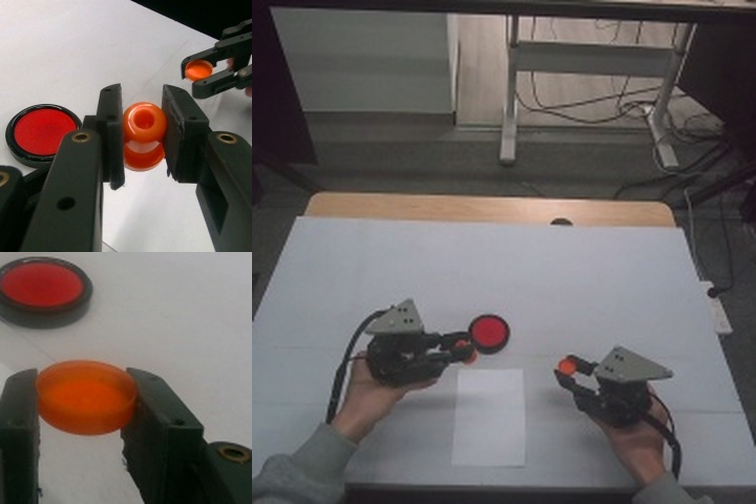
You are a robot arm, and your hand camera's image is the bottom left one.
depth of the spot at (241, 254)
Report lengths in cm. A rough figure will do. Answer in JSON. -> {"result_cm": 33}
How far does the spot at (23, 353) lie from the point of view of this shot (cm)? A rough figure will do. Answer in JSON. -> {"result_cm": 19}
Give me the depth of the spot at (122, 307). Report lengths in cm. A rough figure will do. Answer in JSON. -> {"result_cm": 24}
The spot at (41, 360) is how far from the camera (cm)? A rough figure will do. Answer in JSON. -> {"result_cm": 19}
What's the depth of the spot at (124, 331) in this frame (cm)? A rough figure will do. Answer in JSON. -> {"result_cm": 23}
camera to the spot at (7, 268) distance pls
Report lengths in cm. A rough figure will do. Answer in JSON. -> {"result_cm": 23}
